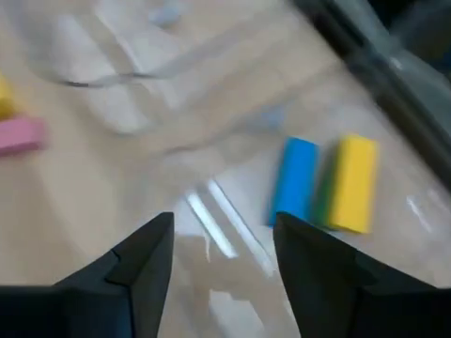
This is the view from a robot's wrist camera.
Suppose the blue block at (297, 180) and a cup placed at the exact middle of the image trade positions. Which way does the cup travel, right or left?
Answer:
right
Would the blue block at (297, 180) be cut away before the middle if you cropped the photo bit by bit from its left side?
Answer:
no
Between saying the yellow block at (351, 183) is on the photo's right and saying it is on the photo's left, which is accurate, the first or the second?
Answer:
the first
